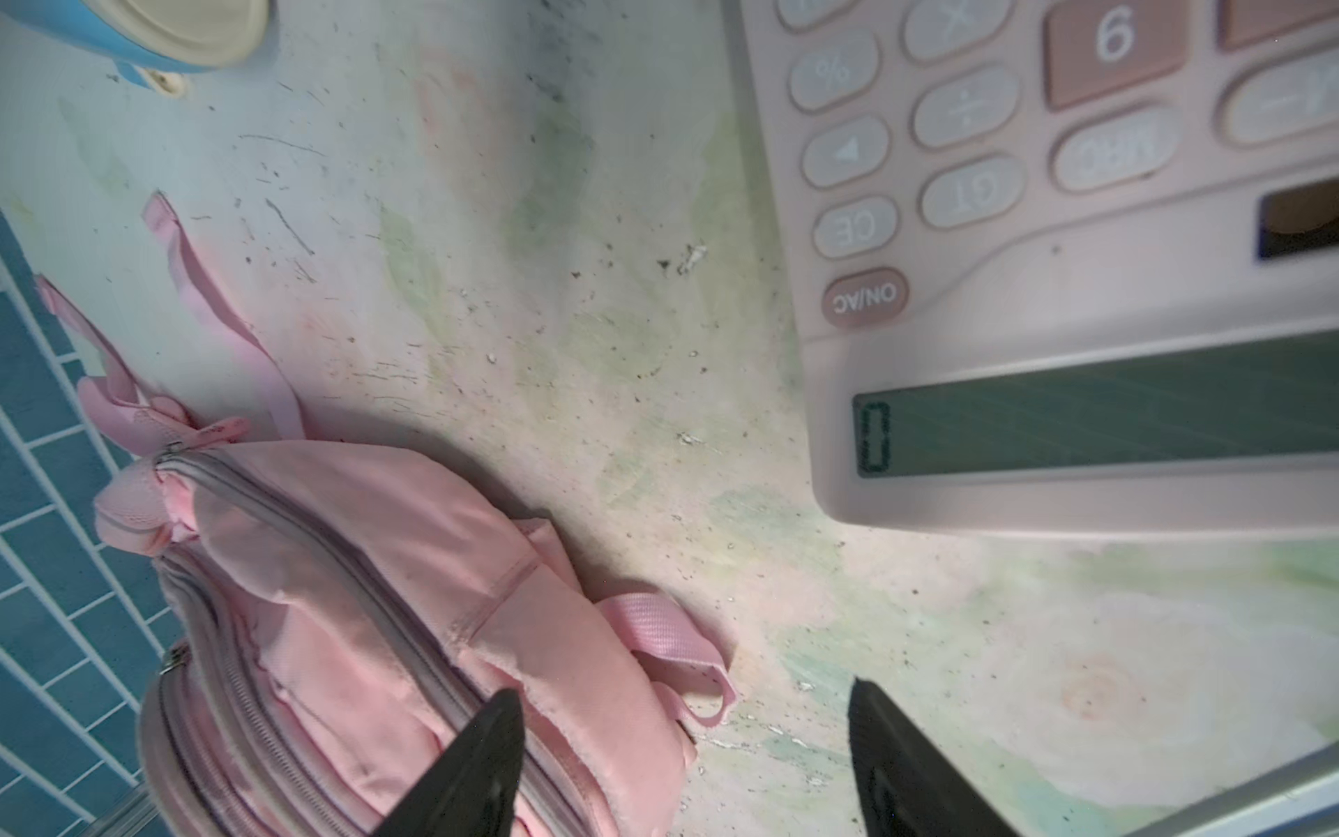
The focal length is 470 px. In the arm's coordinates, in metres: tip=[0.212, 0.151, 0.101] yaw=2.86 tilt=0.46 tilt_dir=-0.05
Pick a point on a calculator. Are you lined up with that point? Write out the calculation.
Calculator: pixel (1057, 176)
Spot straight below the gripper: (788, 461)
Gap right in the image ≈ 0.043 m
Gap up in the image ≈ 0.086 m
Image right, in the arm's axes = (cos(yaw), sin(yaw)) = (cos(2.86), sin(2.86)) = (-0.961, 0.278)
Image up, in the arm's axes = (-sin(yaw), cos(yaw)) = (-0.278, -0.961)
Move = gap right * image right + gap up * image up = 0.043 * (-0.961, 0.278) + 0.086 * (-0.278, -0.961) = (-0.065, -0.071) m
New position = tip + move = (0.212, 0.151) + (-0.065, -0.071) = (0.147, 0.080) m
Distance to move = sqrt((-0.065)^2 + (-0.071)^2) = 0.096 m
Lined up (within 0.02 m)? 0.096 >= 0.02, so no
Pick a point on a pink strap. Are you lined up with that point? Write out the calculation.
Pink strap: pixel (653, 626)
Spot straight below the gripper: (788, 461)
Gap right in the image ≈ -0.048 m
Gap up in the image ≈ -0.091 m
Image right, in the arm's axes = (cos(yaw), sin(yaw)) = (cos(2.86), sin(2.86)) = (-0.961, 0.278)
Image up, in the arm's axes = (-sin(yaw), cos(yaw)) = (-0.278, -0.961)
Move = gap right * image right + gap up * image up = -0.048 * (-0.961, 0.278) + (-0.091) * (-0.278, -0.961) = (0.071, 0.074) m
New position = tip + move = (0.212, 0.151) + (0.071, 0.074) = (0.283, 0.225) m
Distance to move = sqrt(0.071^2 + 0.074^2) = 0.103 m
Lined up (within 0.02 m)? 0.103 >= 0.02, so no
